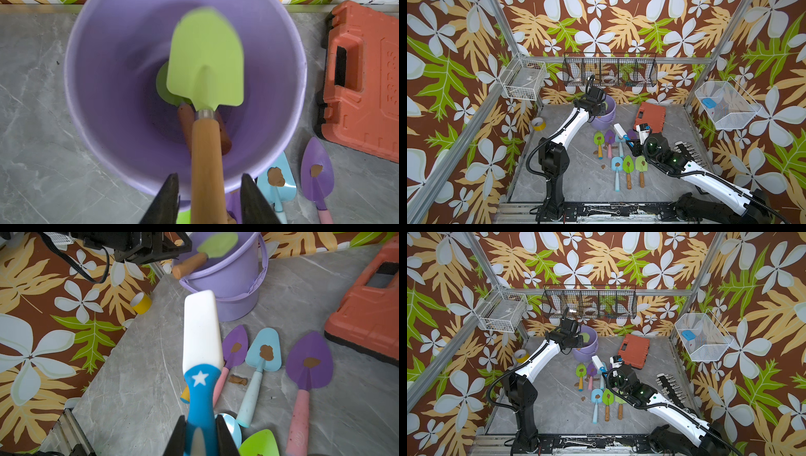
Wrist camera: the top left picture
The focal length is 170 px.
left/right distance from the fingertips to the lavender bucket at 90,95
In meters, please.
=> Left 0.098 m
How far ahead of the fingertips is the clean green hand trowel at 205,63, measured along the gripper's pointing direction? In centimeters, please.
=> 9.1 cm
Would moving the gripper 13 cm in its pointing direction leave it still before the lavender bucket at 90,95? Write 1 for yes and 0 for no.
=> 0
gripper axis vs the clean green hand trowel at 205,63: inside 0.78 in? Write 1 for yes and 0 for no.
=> 0
